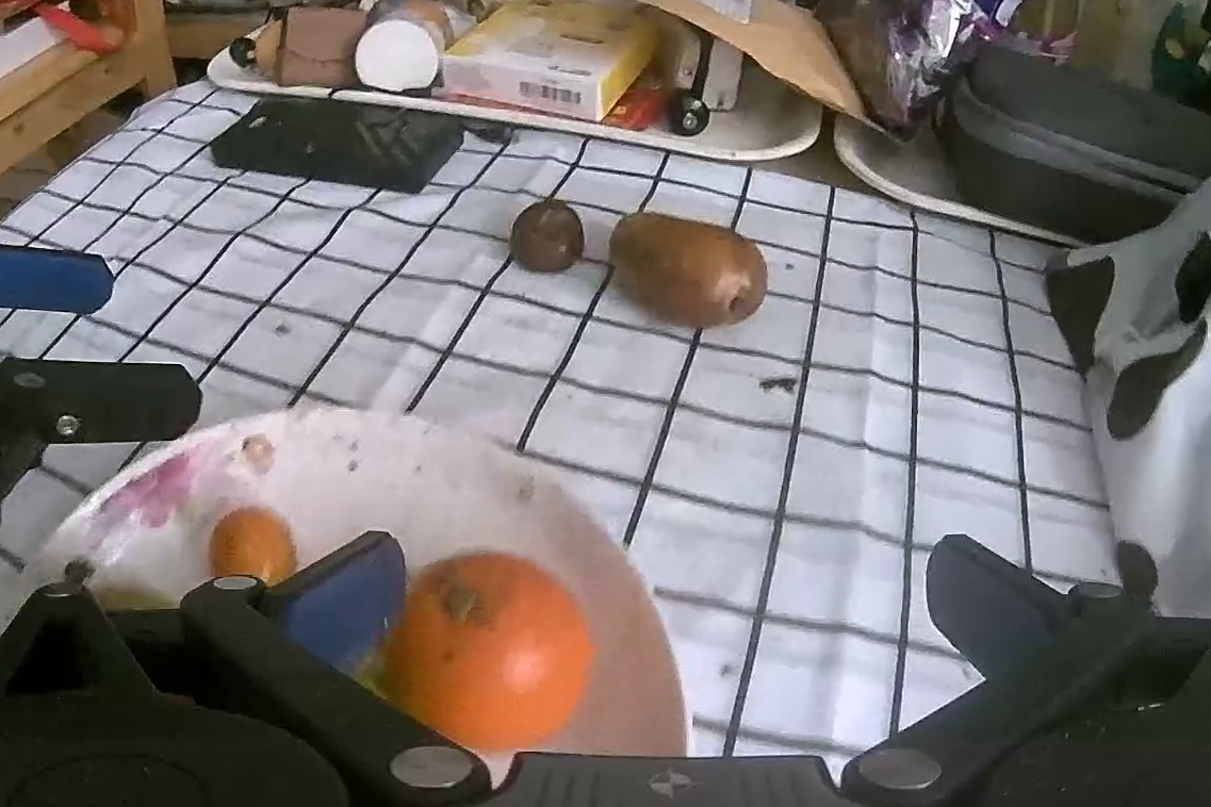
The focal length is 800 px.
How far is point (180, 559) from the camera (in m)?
0.212
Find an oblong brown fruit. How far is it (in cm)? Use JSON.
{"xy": [689, 266], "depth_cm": 31.6}
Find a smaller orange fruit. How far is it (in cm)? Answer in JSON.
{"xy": [252, 544], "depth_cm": 20.1}
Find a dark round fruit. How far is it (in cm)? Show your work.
Position in the image: (546, 233)
Edges: (547, 198), (547, 274)
Apparent size = 274 - 198 = 76 px
Physical size ≈ 3.5 cm
Distance from the camera = focal length · physical size / apparent size = 800 · 3.5 / 76 = 36.8 cm
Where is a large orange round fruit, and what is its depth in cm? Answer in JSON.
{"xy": [488, 651], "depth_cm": 16.5}
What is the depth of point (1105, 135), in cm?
35.7
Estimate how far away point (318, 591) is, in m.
0.096
